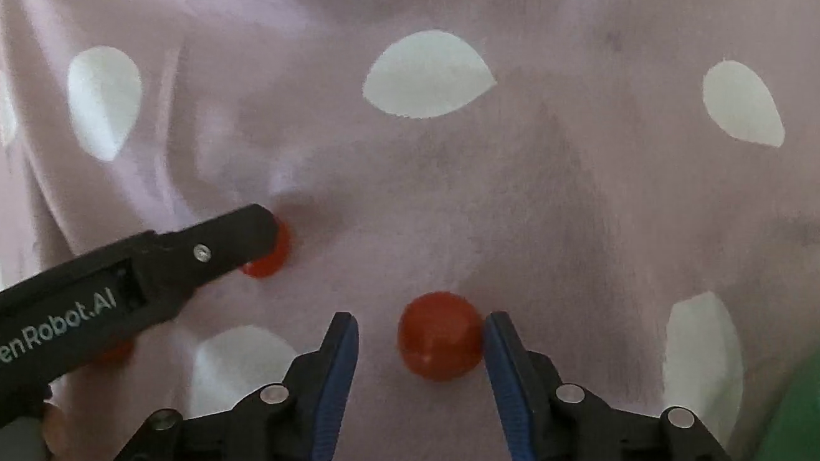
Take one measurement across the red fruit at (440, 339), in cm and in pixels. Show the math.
True size: about 3.0 cm
Opposite edges: (440, 291), (440, 382)
Size in the image = 382 - 291 = 91 px
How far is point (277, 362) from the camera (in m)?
0.149
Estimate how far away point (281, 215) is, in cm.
17.3
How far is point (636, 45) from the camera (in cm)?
18.3
